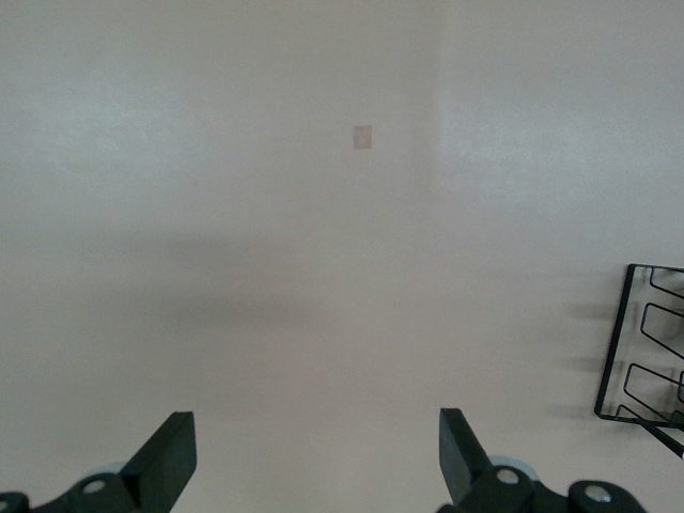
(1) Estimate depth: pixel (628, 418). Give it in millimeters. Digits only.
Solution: 590
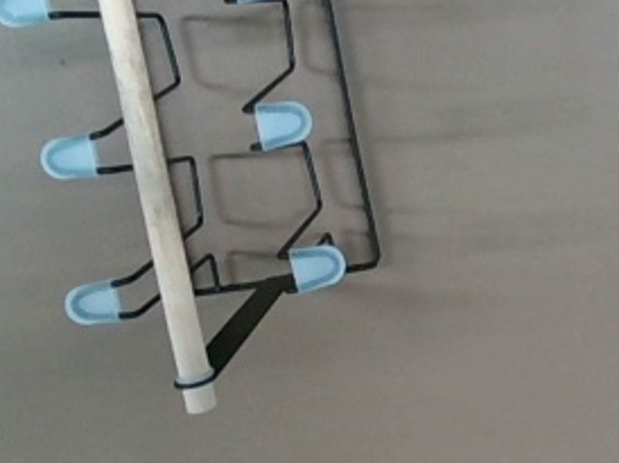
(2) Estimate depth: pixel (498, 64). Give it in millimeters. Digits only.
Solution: 526
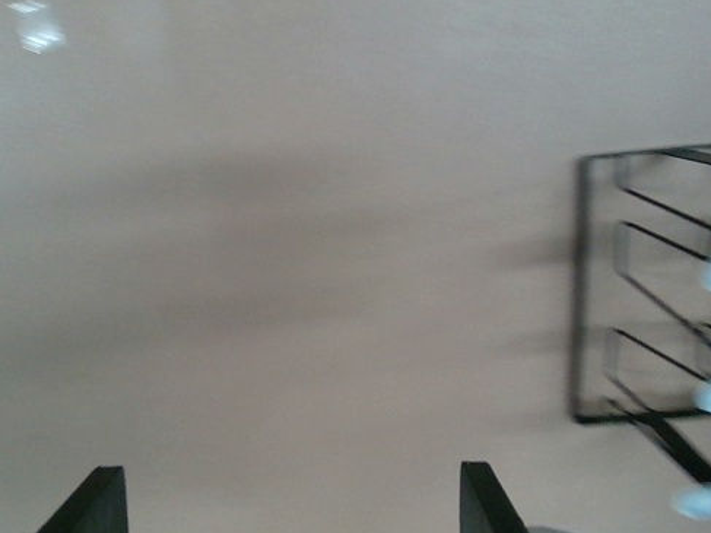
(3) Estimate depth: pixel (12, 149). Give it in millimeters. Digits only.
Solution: 411
